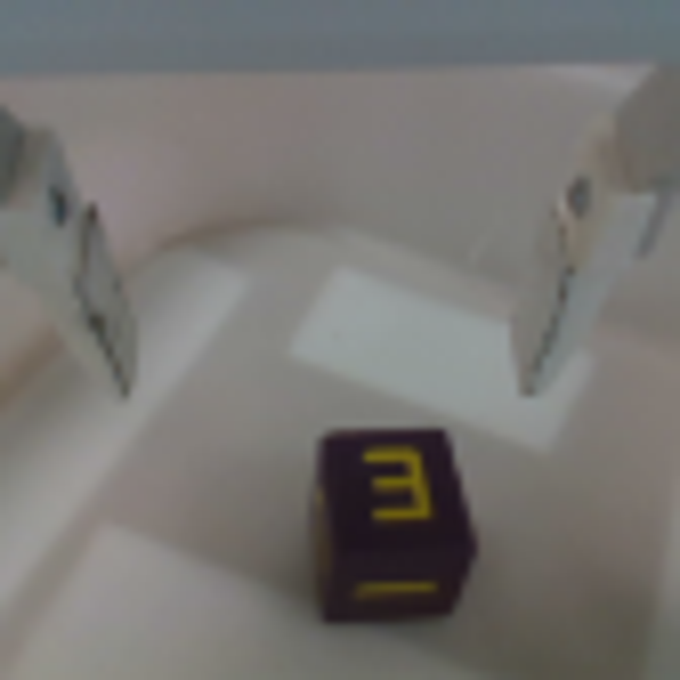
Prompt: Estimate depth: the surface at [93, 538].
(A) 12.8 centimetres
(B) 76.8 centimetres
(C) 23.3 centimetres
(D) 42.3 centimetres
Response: C

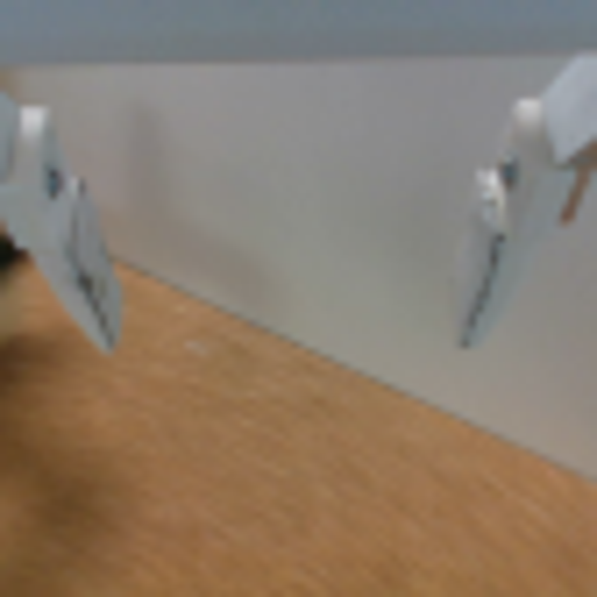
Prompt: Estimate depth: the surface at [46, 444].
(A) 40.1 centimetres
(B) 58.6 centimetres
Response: A

